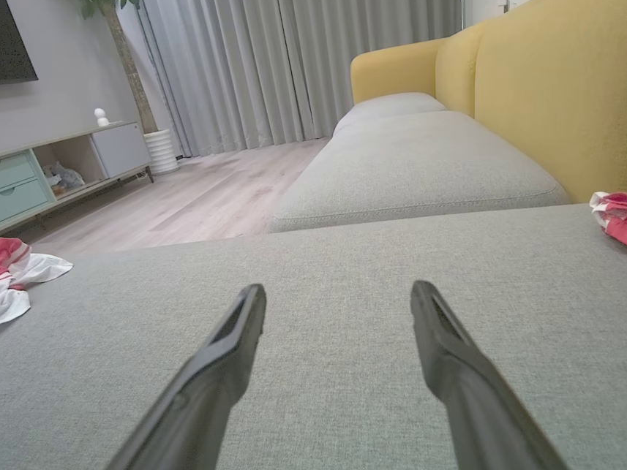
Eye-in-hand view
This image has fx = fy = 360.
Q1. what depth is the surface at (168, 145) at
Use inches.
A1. Approx. 131.0 inches

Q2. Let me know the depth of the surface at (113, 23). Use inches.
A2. Approx. 117.9 inches

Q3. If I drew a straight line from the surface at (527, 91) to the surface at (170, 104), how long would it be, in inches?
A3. Approx. 147.3 inches

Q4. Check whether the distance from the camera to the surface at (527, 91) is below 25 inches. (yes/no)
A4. No

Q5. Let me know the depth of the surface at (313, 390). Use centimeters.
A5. Approx. 22.1 centimeters

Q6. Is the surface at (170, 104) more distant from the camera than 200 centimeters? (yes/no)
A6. Yes

